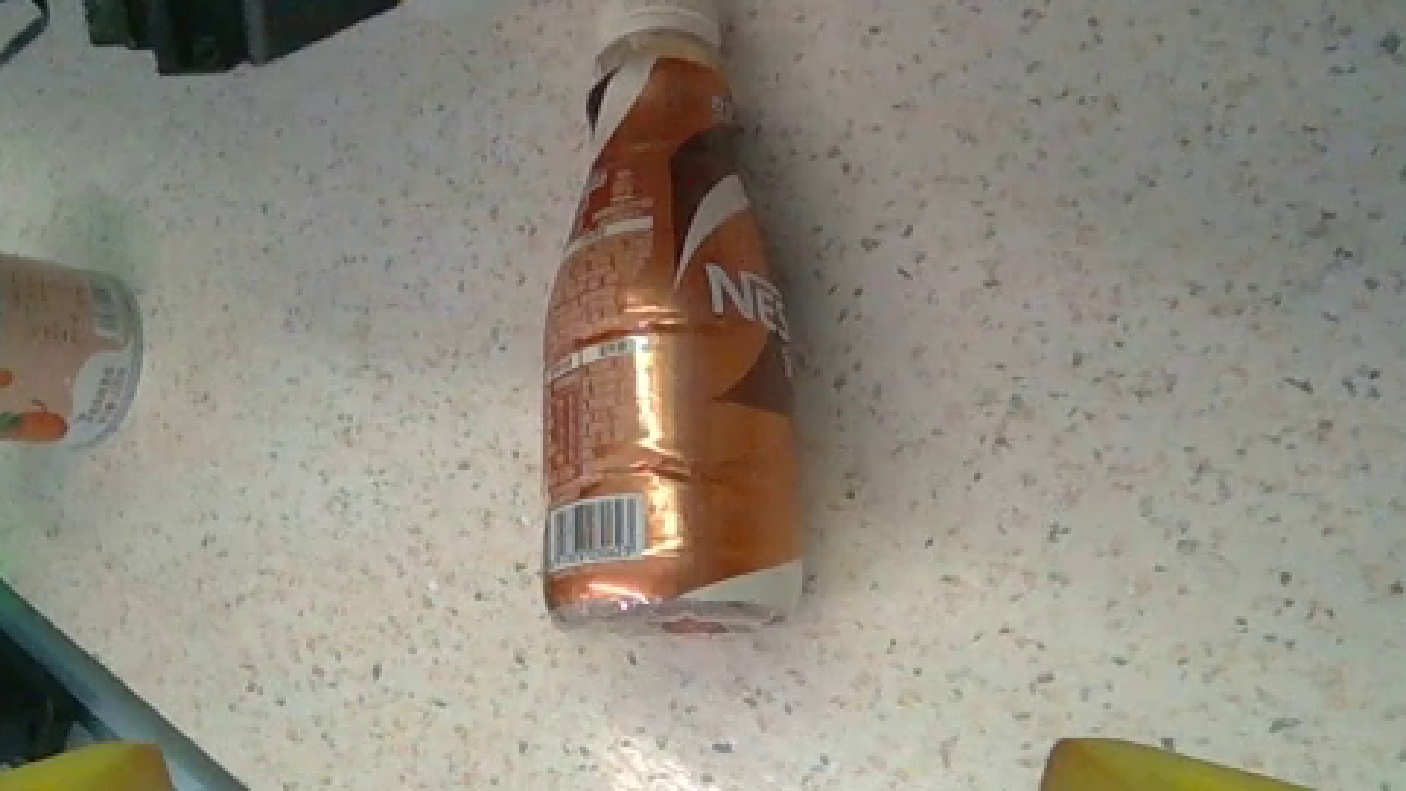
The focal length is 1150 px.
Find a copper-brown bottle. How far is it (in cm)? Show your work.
Location: (672, 445)
Opposite edges: (552, 305), (783, 305)
Size in pixels = 783 - 552 = 231 px
Physical size ~ 5.3 cm
Distance from the camera = focal length * physical size / size in pixels = 1150 * 5.3 / 231 = 26.4 cm
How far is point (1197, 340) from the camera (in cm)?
23.4
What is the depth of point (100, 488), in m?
0.464
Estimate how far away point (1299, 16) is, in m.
0.230
